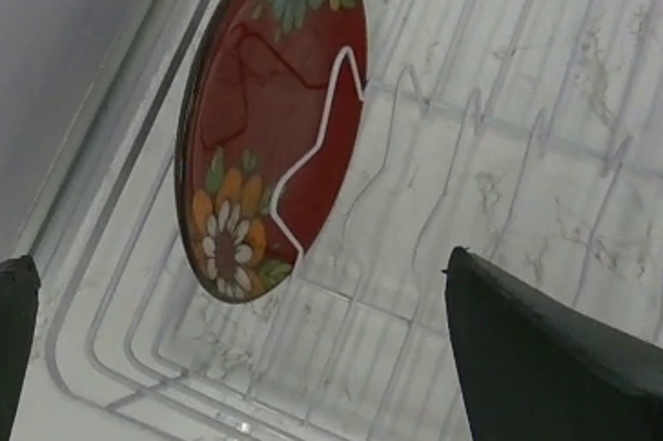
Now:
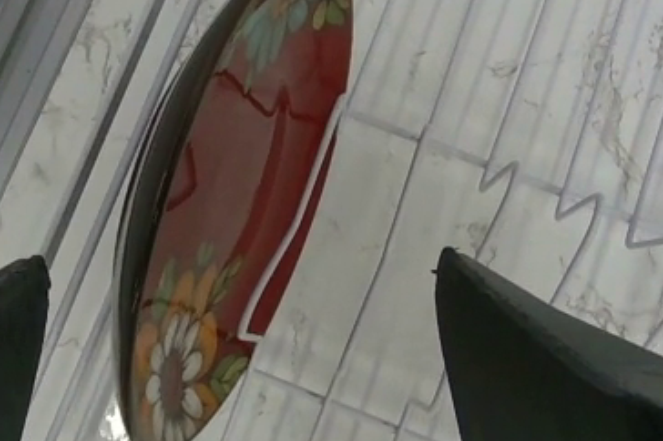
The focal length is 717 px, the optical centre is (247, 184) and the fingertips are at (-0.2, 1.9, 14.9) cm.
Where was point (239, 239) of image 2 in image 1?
[279, 163]
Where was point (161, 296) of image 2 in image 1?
[213, 175]
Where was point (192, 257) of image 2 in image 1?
[237, 157]
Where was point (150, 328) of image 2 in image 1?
[204, 197]
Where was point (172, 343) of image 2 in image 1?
[225, 224]
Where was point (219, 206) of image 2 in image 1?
[262, 139]
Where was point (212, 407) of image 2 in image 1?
[260, 289]
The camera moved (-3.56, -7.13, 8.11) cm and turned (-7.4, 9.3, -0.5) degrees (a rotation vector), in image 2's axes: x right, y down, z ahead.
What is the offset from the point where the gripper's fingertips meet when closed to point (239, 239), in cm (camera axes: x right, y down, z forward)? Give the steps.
In image 1: (279, 163)
Lens distortion: small
With the camera's turn undone = (279, 163) rotated by (7.4, -9.3, 0.5) degrees = (162, 69)
Parallax in y = 69 - 239 = -170 px
Pixels from centre = 69 - 184 = -115 px
Depth = (focal length * move down - pixels from centre * move ahead) / parallax = (717 * (-7.13) - (-115) * 8.11) / (-170) = (-5112.21 - (-932.65)) / (-170) = -4179.56 / (-170) = 24.6 cm
Right of the camera = (x - centre x) * depth / focal length = (239 - 247) * 24.6 / 717 = -0.3 cm
Down from the camera = (y - centre y) * depth / focal length = (239 - 184) * 24.6 / 717 = 1.9 cm
From the fingertips = (right, down, depth) - fingertips = (-0.3, 1.9, 24.6) - (-0.2, 1.9, 14.9) = (-0.1, 0.0, 9.7) cm
If I closed now, would that point be between the fingertips? no
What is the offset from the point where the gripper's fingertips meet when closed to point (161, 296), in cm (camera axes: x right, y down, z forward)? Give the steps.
In image 1: (213, 175)
Lens distortion: small
With the camera's turn undone = (213, 175) rotated by (7.4, -9.3, 0.5) degrees = (94, 79)
Parallax in y = 79 - 296 = -217 px
Pixels from centre = 79 - 184 = -105 px
Depth = (focal length * move down - pixels from centre * move ahead) / parallax = (717 * (-7.13) - (-105) * 8.11) / (-217) = (-5112.21 - (-851.55)) / (-217) = -4260.66 / (-217) = 19.6 cm
Right of the camera = (x - centre x) * depth / focal length = (161 - 247) * 19.6 / 717 = -2.4 cm
Down from the camera = (y - centre y) * depth / focal length = (296 - 184) * 19.6 / 717 = 3.1 cm
From the fingertips = (right, down, depth) - fingertips = (-2.4, 3.1, 19.6) - (-0.2, 1.9, 14.9) = (-2.2, 1.2, 4.7) cm
If I closed now, would that point be between the fingertips? no
